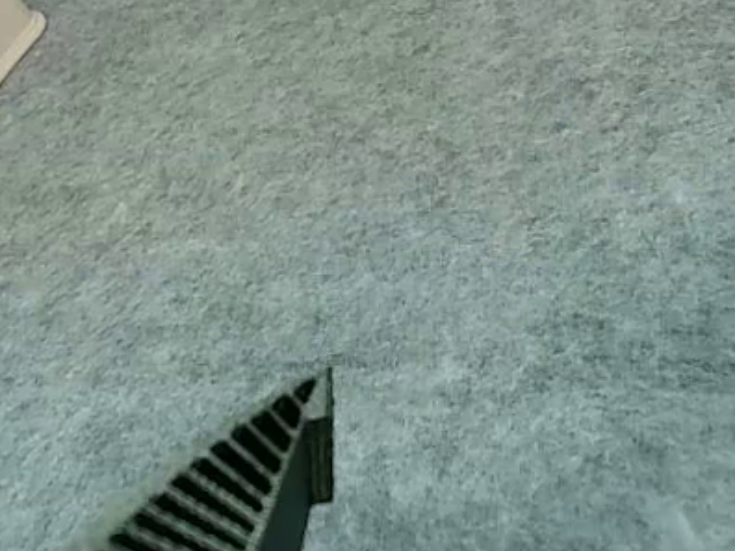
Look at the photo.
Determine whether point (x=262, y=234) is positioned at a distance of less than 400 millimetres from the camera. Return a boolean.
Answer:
True
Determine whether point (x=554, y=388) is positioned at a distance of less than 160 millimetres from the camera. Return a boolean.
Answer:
False
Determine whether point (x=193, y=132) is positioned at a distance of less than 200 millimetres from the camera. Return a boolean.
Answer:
False
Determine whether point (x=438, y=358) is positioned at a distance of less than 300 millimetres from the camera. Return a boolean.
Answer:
True
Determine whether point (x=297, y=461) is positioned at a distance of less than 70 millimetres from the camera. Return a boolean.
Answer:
False
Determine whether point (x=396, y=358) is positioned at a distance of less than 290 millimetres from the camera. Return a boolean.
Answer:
True
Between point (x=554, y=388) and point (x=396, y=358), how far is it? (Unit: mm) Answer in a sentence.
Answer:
Measured in 3D, the distance from point (x=396, y=358) to point (x=554, y=388) is 44 millimetres.
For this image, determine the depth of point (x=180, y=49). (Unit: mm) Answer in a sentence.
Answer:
Seen from the camera, point (x=180, y=49) lies at a depth of 374 millimetres.
